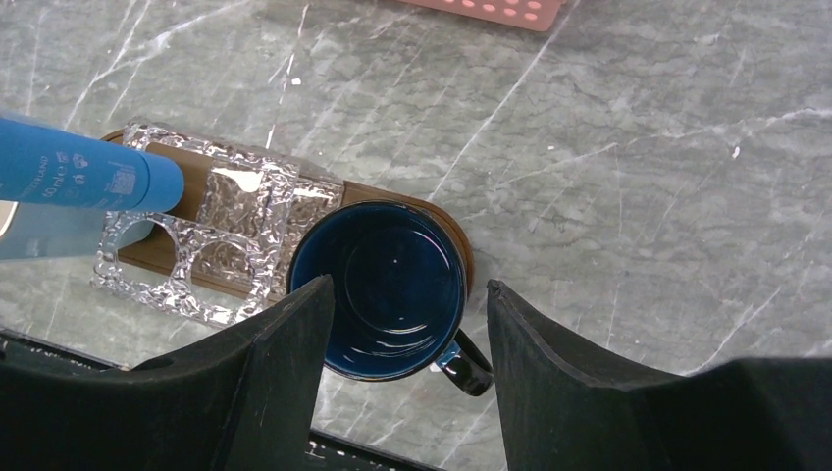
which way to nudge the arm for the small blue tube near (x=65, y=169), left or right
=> left
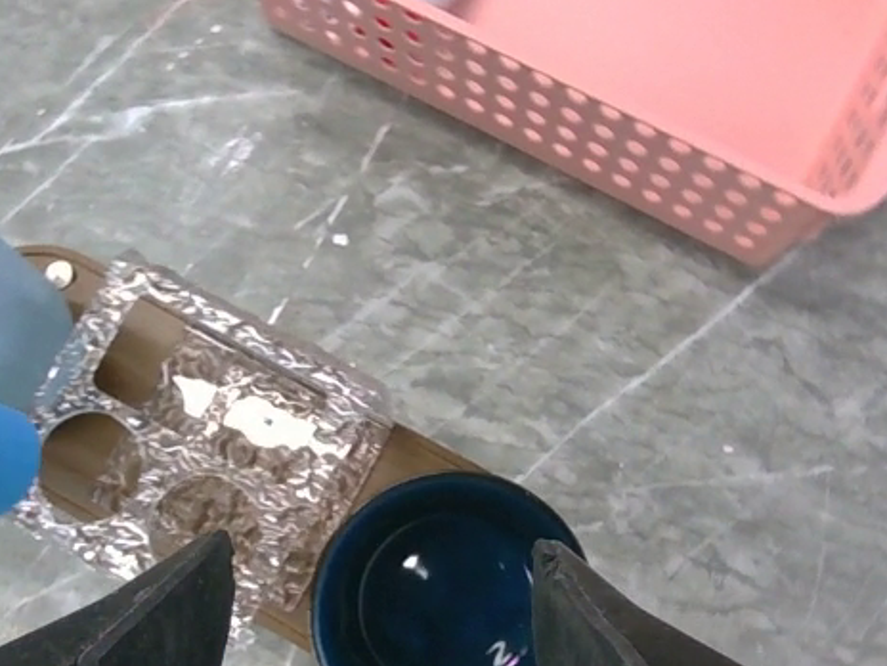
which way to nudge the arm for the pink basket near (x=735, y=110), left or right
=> right
